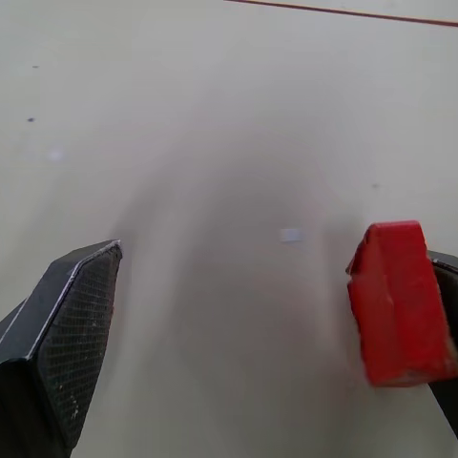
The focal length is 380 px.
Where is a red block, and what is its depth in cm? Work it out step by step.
Pixel: (401, 301)
Edges: (381, 224), (417, 385)
Size in the image = √((417 - 381)² + (385 - 224)²) = 165 px
Actual size ≈ 3.3 cm
Depth = focal length · actual size / size in the image = 380 · 3.3 / 165 = 7.6 cm
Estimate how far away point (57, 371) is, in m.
0.063
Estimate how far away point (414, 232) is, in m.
0.078
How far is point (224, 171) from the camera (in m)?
0.124
